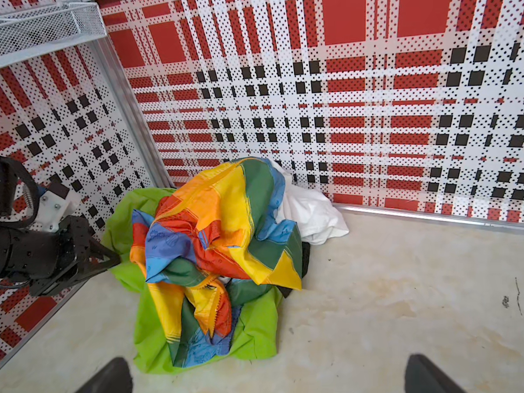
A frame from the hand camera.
The way the lime-green cloth @ 253,341 must go, vertically in the frame, to land at the rainbow fabric @ 212,234 is up.
As seen in the photo, from the gripper the rainbow fabric @ 212,234 is off to the left.
The correct sideways move for the gripper to line up with the lime-green cloth @ 253,341 is to the left.
